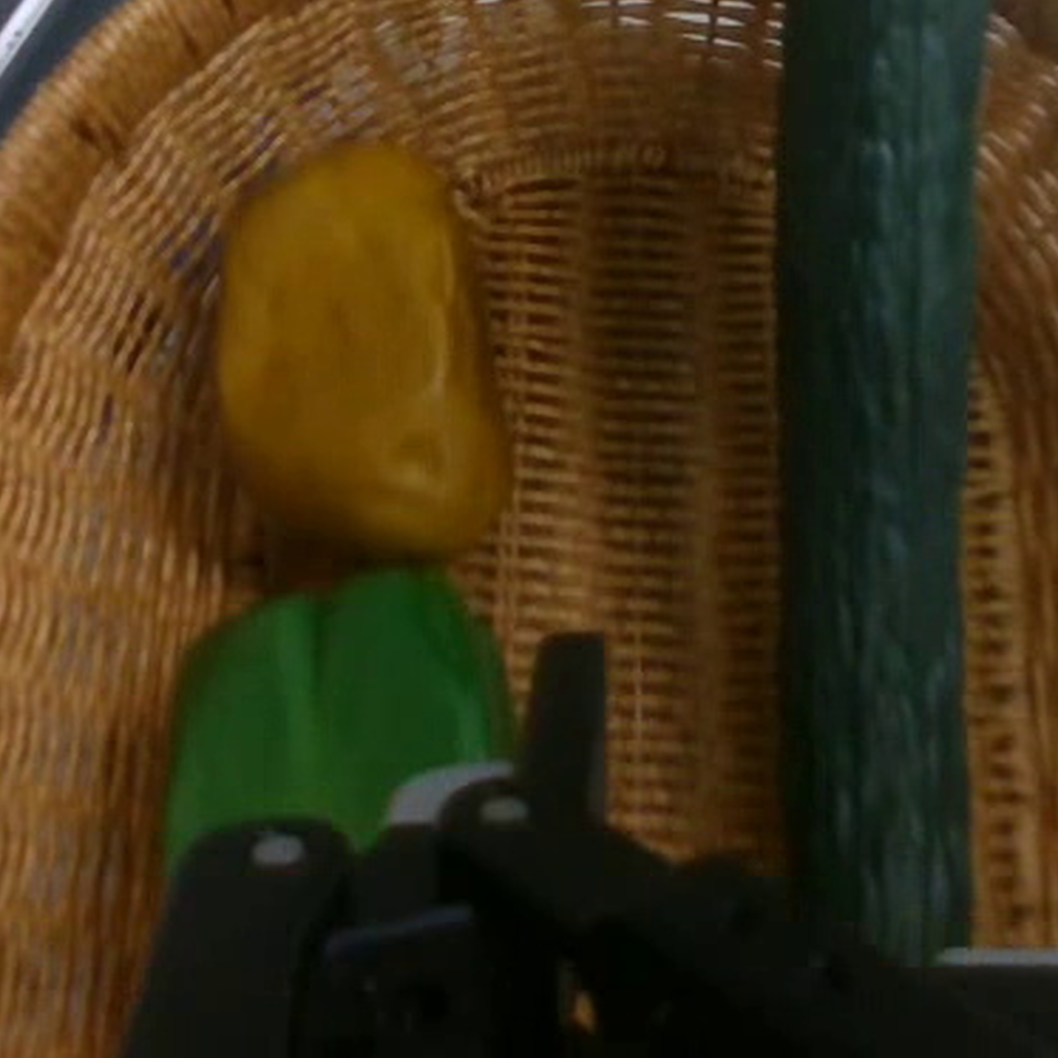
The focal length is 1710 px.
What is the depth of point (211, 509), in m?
0.380
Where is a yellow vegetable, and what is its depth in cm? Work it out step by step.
Position in the image: (364, 432)
Edge pixels: (315, 159), (386, 556)
Apparent size = √((386 - 315)² + (556 - 159)²) = 403 px
True size ≈ 8.6 cm
Depth = focal length × true size / apparent size = 1710 × 8.6 / 403 = 36.5 cm
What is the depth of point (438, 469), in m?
0.342
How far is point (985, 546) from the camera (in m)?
0.375
